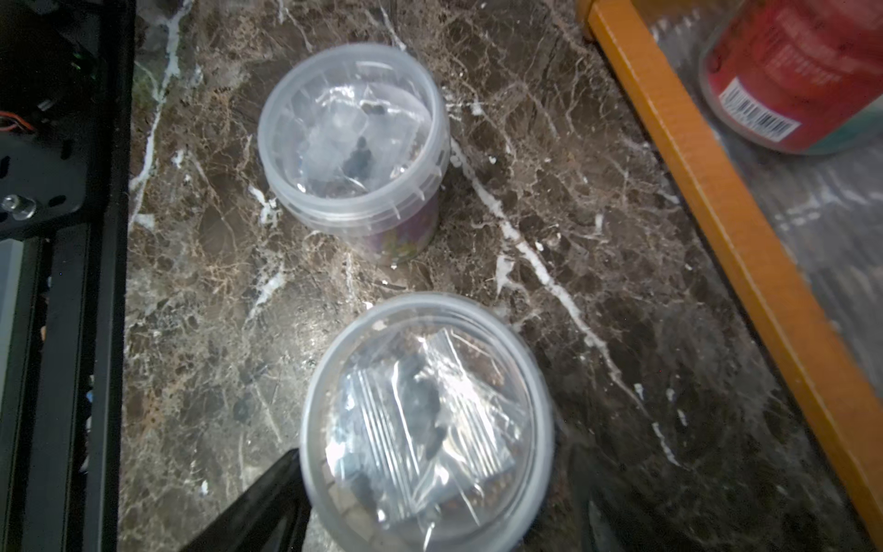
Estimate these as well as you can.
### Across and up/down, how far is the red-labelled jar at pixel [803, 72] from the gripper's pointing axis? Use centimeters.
13.9 to the right; 10.3 up

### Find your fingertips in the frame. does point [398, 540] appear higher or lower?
lower

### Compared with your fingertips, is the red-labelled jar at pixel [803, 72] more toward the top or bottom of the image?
top

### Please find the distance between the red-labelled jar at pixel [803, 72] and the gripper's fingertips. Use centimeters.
19.0

